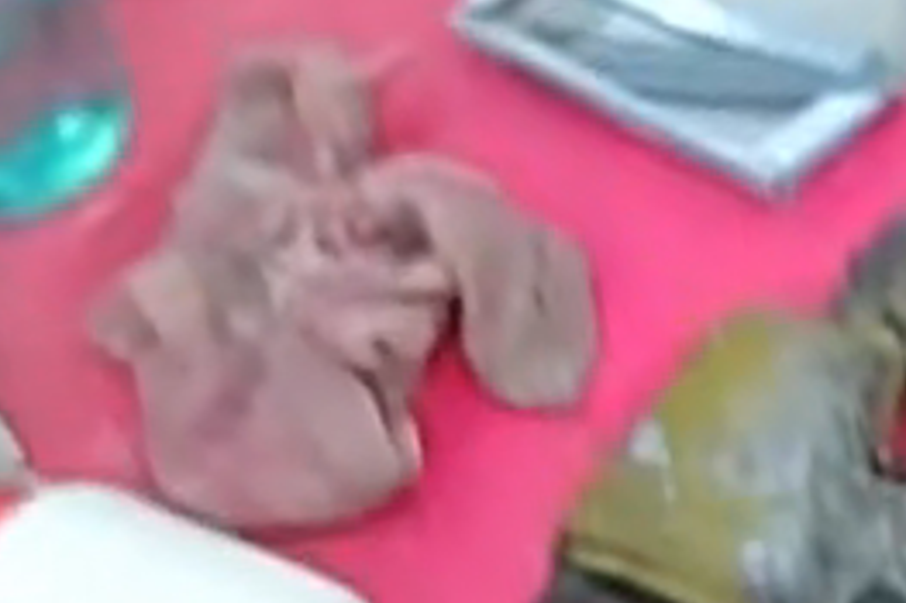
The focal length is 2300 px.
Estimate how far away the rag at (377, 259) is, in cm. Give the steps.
Opposite edges: (219, 83), (578, 398)
Physical size ≈ 13.0 cm
Apparent size = √((578 − 219)² + (398 − 83)²) = 478 px
Distance from the camera = focal length × physical size ÷ apparent size = 2300 × 13.0 ÷ 478 = 62.6 cm
